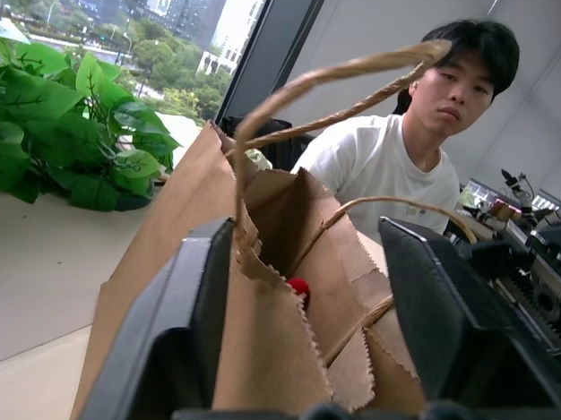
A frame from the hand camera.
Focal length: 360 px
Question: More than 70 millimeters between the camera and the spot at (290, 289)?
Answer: Yes

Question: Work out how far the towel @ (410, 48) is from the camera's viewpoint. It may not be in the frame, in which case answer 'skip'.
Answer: skip

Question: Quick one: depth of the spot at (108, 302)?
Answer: Approx. 227 millimeters

